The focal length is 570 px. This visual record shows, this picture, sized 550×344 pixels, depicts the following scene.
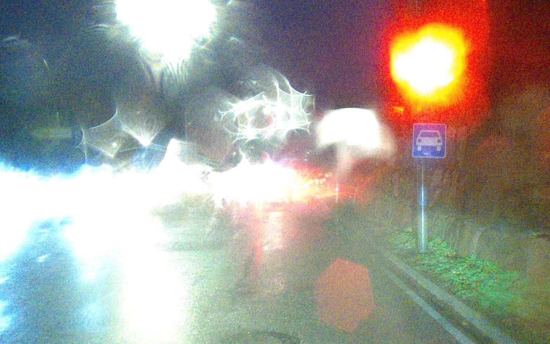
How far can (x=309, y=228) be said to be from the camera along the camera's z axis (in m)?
17.2

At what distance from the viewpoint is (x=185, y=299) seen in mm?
7306

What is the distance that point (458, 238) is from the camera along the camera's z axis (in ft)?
32.5

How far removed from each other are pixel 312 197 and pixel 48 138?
53426 millimetres

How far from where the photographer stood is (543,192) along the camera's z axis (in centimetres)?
675

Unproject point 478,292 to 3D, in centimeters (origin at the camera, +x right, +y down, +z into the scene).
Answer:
(247, 139, 677)

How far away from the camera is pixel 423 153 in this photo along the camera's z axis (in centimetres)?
1037

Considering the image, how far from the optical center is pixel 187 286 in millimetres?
7903

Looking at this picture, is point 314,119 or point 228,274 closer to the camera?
point 228,274

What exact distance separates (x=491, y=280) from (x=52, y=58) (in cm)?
1677

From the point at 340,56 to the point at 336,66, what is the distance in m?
0.47

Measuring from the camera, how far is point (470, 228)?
10.0m

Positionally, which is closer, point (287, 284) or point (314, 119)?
point (287, 284)

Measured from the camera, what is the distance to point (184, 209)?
25512 millimetres

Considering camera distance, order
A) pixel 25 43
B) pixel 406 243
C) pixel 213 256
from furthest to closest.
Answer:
pixel 25 43 > pixel 406 243 > pixel 213 256

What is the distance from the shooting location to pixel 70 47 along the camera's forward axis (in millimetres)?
19528

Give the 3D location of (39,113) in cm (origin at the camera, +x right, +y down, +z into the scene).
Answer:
(-796, -190, 1957)

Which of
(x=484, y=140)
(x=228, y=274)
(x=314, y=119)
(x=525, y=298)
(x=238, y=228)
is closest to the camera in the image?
(x=525, y=298)

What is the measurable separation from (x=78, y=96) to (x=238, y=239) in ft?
30.6

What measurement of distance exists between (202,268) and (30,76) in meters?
12.9

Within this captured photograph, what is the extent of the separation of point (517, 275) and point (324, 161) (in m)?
18.1

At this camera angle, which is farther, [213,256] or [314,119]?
[314,119]

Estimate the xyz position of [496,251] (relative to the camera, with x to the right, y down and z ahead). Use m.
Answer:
(3.20, 1.10, 8.08)
